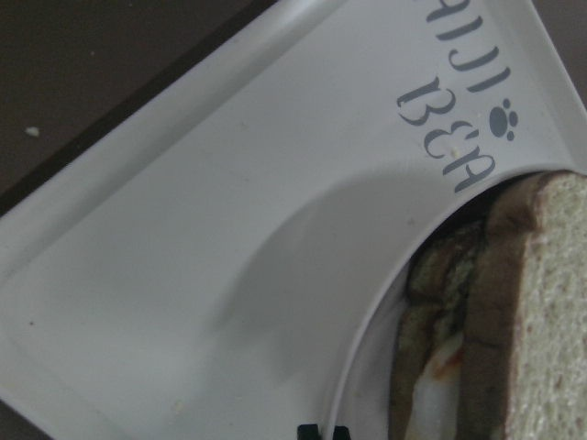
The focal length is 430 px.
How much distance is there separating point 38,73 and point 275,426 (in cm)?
16.0

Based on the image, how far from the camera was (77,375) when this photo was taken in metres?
0.149

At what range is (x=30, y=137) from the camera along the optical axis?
0.139m

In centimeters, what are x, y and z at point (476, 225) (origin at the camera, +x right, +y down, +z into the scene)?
(7.1, 0.1, 16.7)

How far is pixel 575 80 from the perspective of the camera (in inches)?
9.33

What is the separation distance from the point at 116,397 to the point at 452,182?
173 mm

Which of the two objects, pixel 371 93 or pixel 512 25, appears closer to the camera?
pixel 371 93

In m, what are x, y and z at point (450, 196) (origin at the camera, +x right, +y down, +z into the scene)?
(0.076, -0.013, 0.208)

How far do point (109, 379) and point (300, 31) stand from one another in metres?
0.152

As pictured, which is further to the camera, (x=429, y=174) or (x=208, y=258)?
(x=429, y=174)

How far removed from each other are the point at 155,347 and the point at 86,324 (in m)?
0.026

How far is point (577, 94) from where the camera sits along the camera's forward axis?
22.9 cm

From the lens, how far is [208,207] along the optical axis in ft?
0.536

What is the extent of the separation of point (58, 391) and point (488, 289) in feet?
0.498

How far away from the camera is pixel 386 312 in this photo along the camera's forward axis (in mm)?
190

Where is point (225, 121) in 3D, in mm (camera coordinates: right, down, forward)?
(-26, -39, 164)

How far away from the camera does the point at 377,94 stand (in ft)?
0.620

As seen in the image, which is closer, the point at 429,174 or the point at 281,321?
the point at 281,321

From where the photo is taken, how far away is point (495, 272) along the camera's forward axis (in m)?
0.147

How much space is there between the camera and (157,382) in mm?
160

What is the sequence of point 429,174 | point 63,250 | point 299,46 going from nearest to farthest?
point 63,250, point 299,46, point 429,174

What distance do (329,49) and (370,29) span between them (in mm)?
22

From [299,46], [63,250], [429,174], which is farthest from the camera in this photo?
[429,174]
